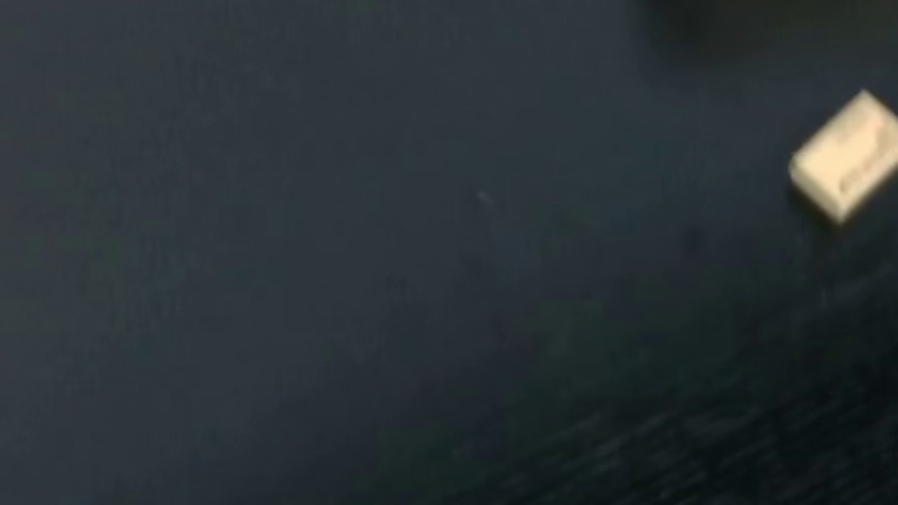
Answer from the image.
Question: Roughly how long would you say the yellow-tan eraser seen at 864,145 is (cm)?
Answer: 4.0 centimetres

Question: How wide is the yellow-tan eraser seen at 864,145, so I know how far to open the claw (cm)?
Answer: 2.7 centimetres

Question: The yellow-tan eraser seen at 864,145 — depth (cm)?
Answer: 39.8 centimetres

